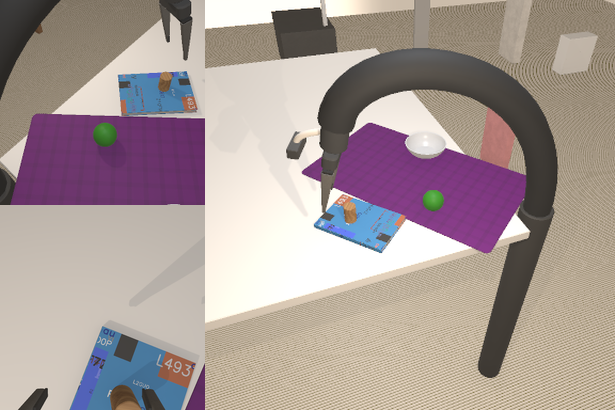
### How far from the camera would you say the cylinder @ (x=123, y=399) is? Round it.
0.18 meters.

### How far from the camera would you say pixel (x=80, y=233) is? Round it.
0.25 meters.

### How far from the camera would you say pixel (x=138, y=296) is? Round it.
0.24 meters.

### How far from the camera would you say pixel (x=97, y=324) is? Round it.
0.24 meters.

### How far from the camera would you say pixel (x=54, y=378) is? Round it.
0.23 meters.

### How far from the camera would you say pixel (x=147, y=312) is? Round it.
0.24 meters.

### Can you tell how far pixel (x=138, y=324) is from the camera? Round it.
0.24 meters.

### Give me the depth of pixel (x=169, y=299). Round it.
0.24 meters.

